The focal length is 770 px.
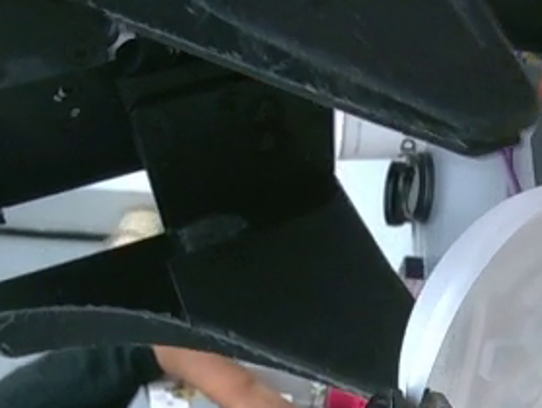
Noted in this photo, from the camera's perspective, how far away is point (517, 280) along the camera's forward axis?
14.8cm

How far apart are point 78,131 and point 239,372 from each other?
864mm

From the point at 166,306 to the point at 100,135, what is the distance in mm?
45

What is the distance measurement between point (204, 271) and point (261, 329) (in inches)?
0.95

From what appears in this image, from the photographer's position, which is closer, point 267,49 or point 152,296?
point 267,49

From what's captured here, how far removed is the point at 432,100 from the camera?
0.338ft

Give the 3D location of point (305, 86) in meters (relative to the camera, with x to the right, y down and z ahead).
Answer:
(0.005, -0.016, 0.112)

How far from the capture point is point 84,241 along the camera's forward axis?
283.8 cm

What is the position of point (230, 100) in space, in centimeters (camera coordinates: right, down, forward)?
(-0.9, -2.4, 19.2)

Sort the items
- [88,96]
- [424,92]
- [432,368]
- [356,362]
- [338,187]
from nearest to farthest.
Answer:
[424,92]
[432,368]
[356,362]
[88,96]
[338,187]

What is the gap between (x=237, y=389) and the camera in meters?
1.013

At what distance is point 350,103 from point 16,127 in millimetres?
111

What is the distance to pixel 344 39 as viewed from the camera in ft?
0.359

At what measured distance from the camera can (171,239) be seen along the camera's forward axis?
0.209 m

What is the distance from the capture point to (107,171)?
0.211 m

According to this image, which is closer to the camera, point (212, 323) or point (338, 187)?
point (212, 323)

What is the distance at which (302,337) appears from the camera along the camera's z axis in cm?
18.2

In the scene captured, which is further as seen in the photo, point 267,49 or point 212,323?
point 212,323

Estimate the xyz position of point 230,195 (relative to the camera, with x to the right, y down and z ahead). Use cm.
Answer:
(-1.0, -0.2, 21.2)

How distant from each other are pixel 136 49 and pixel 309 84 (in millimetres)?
90

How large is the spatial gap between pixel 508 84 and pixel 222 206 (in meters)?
0.119

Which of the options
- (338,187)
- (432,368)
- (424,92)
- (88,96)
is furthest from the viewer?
(338,187)

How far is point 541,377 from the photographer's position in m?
0.154
